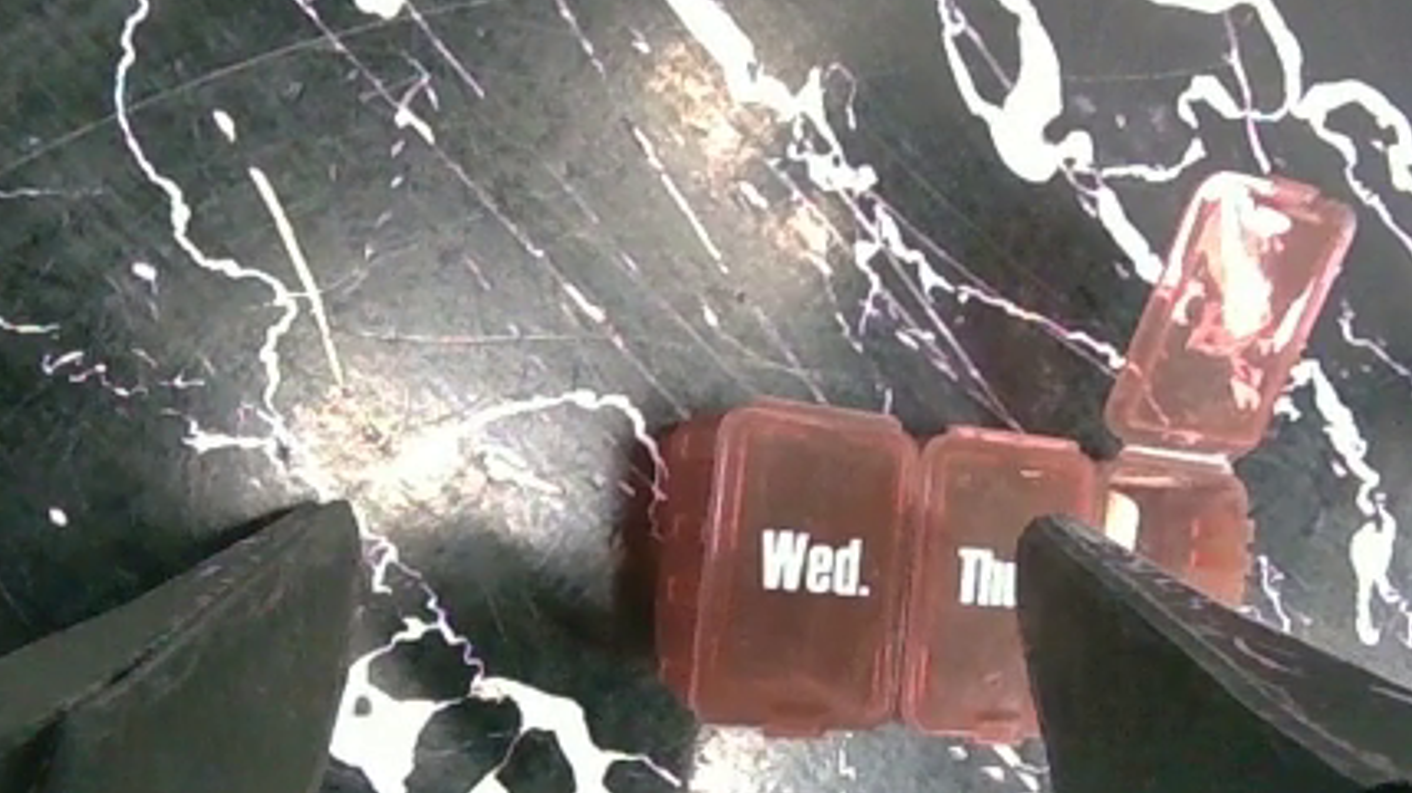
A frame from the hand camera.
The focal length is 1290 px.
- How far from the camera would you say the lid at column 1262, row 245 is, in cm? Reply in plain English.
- The range from the camera to the lid at column 1262, row 245 is 17.2 centimeters.
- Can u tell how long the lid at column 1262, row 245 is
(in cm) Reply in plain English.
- At its longest, the lid at column 1262, row 245 measures roughly 3.8 centimeters.
